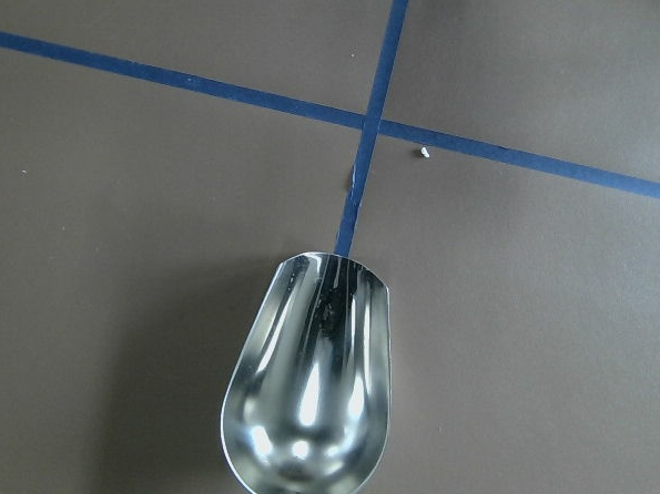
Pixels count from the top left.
Q1. please estimate depth for point <344, 353>
A1. 32.0 cm

Q2. Measure point <266, 284> to the shiny metal scoop seen at <308, 387>, straight line.
A2. 7.1 cm

Q3. Check: the shiny metal scoop seen at <308, 387> nearer than 60 cm to camera?
A3. yes

